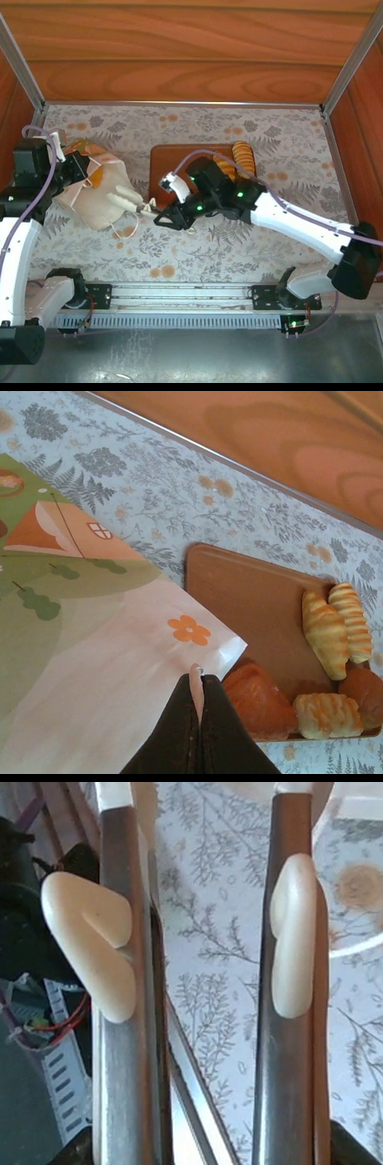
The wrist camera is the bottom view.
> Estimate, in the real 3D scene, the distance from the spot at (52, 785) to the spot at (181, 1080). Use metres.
0.336 metres.
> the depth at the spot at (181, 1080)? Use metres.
0.358 metres.
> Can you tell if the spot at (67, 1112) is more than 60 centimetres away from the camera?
No.
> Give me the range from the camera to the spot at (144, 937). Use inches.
3.6 inches.
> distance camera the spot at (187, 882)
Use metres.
0.402 metres.
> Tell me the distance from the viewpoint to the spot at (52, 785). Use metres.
0.531 metres.
